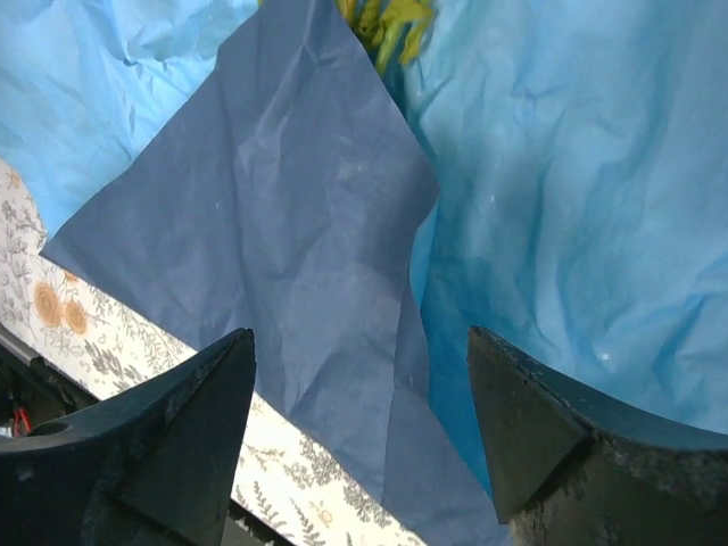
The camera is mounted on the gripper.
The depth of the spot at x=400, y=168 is 19.9 cm.
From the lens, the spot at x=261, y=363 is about 27.2 cm away.
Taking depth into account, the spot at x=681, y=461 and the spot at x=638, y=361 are 15.0 cm apart.
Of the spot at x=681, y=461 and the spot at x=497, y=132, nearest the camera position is the spot at x=681, y=461.
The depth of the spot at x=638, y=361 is 18.1 cm.
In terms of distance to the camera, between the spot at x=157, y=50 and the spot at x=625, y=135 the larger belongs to the spot at x=157, y=50.
